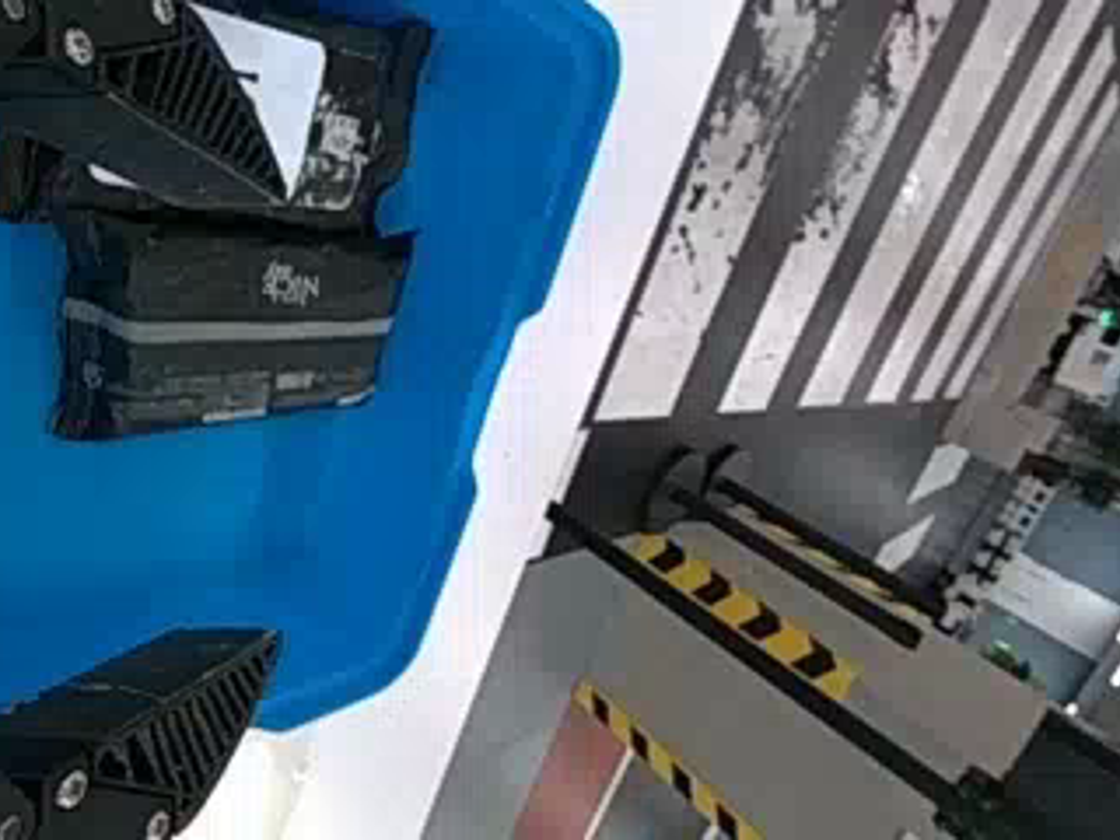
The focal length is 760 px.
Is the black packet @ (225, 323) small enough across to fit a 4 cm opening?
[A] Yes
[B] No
B

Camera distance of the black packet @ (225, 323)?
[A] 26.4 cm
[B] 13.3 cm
A

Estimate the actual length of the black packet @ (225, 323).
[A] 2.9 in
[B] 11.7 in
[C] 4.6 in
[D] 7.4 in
C

